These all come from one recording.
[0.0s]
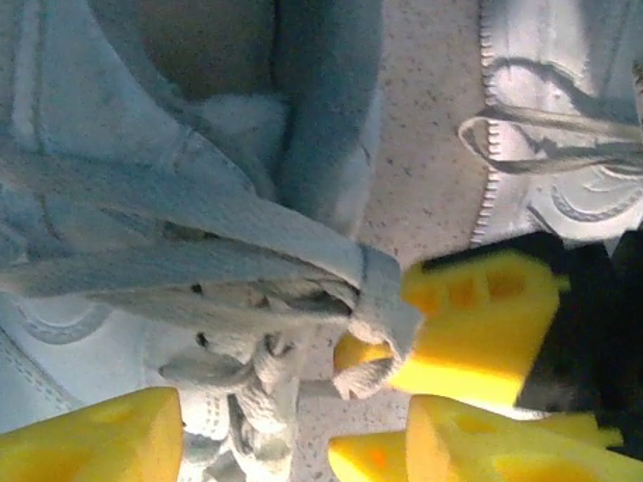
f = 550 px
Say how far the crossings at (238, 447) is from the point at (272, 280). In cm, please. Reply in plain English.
Straight-line distance, the crossings at (238, 447) to the point at (272, 280): 4.5 centimeters.
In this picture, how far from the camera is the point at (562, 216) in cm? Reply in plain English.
Looking through the camera, the point at (562, 216) is about 24.0 centimeters away.
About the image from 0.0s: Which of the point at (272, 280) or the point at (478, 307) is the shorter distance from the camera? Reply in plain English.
Of the point at (272, 280) and the point at (478, 307), the lower depth value goes to the point at (272, 280).
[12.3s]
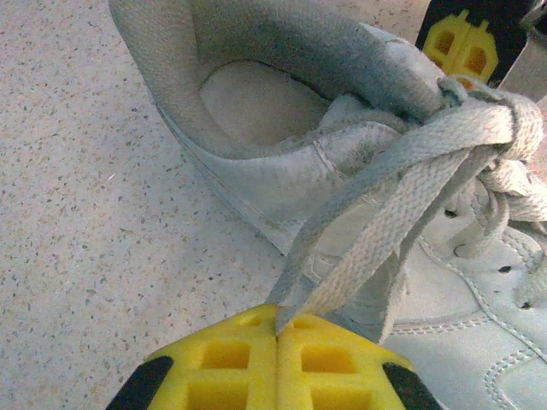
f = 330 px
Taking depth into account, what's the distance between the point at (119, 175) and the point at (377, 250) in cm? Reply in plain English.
The real-world distance between the point at (119, 175) and the point at (377, 250) is approximately 19.2 centimeters.
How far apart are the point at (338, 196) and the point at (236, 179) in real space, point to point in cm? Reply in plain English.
distance from the point at (338, 196) to the point at (236, 179) is roughly 4.2 centimeters
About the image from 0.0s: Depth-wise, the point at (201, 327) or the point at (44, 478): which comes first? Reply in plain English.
Checking the point at (201, 327) against the point at (44, 478), the one with less depth is the point at (44, 478).
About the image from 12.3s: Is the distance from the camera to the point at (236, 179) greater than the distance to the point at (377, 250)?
yep
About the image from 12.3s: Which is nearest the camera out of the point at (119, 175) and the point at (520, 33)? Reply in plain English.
The nearer to the camera, of the point at (119, 175) and the point at (520, 33), is the point at (520, 33).
